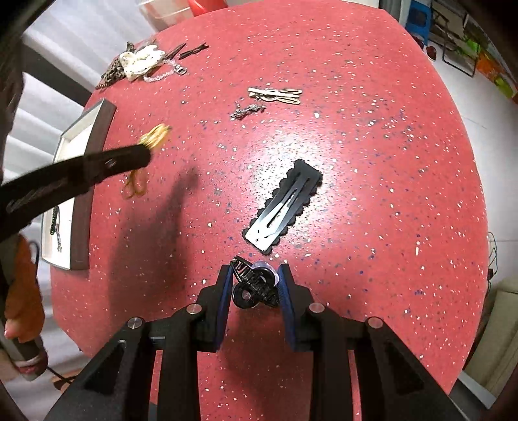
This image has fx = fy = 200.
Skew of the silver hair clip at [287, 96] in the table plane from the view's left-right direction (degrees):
11°
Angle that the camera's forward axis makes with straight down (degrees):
16°
